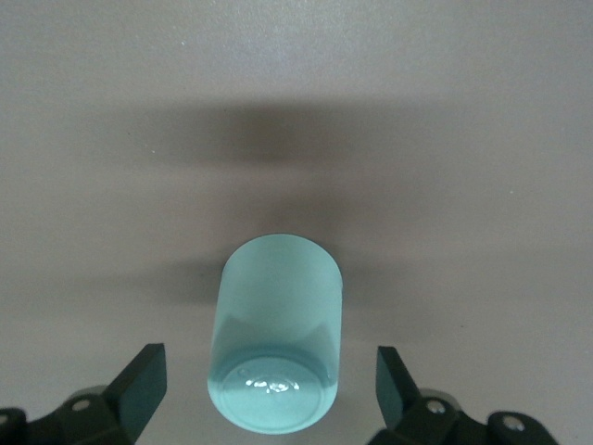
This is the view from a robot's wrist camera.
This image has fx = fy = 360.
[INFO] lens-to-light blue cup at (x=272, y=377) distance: 14.3 cm
